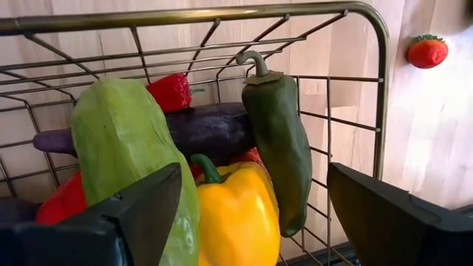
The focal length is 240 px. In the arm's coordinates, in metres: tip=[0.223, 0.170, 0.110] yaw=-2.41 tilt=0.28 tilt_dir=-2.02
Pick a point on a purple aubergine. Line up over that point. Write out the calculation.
Purple aubergine: at (211, 131)
Spot straight below the gripper: (222, 131)
Gap right in the image ≈ -0.008 m
Gap up in the image ≈ 0.000 m
Image right, in the arm's axes = (cos(yaw), sin(yaw)) = (cos(-2.41), sin(-2.41)) = (-0.744, -0.668)
Image up, in the arm's axes = (-sin(yaw), cos(yaw)) = (0.668, -0.744)
Move = gap right × image right + gap up × image up = -0.008 × (-0.744, -0.668) + 0.000 × (0.668, -0.744) = (0.006, 0.005) m
New position = tip + move = (0.223, 0.170) + (0.006, 0.005) = (0.229, 0.175) m
Length of the move = √(0.006² + 0.005²) = 0.008 m
Lined up to begin with (within 0.02 m)? 0.008 < 0.02, so yes
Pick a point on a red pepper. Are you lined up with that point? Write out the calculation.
Red pepper: at (171, 92)
Spot straight below the gripper: (222, 131)
Gap right in the image ≈ -0.036 m
Gap up in the image ≈ 0.029 m
Image right, in the arm's axes = (cos(yaw), sin(yaw)) = (cos(-2.41), sin(-2.41)) = (-0.744, -0.668)
Image up, in the arm's axes = (-sin(yaw), cos(yaw)) = (0.668, -0.744)
Move = gap right × image right + gap up × image up = -0.036 × (-0.744, -0.668) + 0.029 × (0.668, -0.744) = (0.046, 0.002) m
New position = tip + move = (0.223, 0.170) + (0.046, 0.002) = (0.269, 0.172) m
Length of the move = √(0.046² + 0.002²) = 0.046 m
Lined up (within 0.02 m)? 0.046 ≥ 0.02, so no
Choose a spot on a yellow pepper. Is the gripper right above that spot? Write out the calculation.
Yellow pepper: at (239, 225)
Spot straight below the gripper: (222, 131)
Gap right in the image ≈ -0.002 m
Gap up in the image ≈ -0.045 m
Image right, in the arm's axes = (cos(yaw), sin(yaw)) = (cos(-2.41), sin(-2.41)) = (-0.744, -0.668)
Image up, in the arm's axes = (-sin(yaw), cos(yaw)) = (0.668, -0.744)
Move = gap right × image right + gap up × image up = -0.002 × (-0.744, -0.668) + (-0.045) × (0.668, -0.744) = (-0.029, 0.035) m
New position = tip + move = (0.223, 0.170) + (-0.029, 0.035) = (0.194, 0.205) m
Length of the move = √((-0.029)² + 0.035²) = 0.045 m
Lined up (within 0.02 m)? 0.045 ≥ 0.02, so no
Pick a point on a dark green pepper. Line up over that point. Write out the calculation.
Dark green pepper: at (270, 91)
Spot straight below the gripper: (222, 131)
Gap right in the image ≈ 0.022 m
Gap up in the image ≈ 0.032 m
Image right, in the arm's axes = (cos(yaw), sin(yaw)) = (cos(-2.41), sin(-2.41)) = (-0.744, -0.668)
Image up, in the arm's axes = (-sin(yaw), cos(yaw)) = (0.668, -0.744)
Move = gap right × image right + gap up × image up = 0.022 × (-0.744, -0.668) + 0.032 × (0.668, -0.744) = (0.005, -0.039) m
New position = tip + move = (0.223, 0.170) + (0.005, -0.039) = (0.228, 0.131) m
Length of the move = √(0.005² + (-0.039)²) = 0.039 m
Lined up to begin with (within 0.02 m)? 0.039 ≥ 0.02, so no
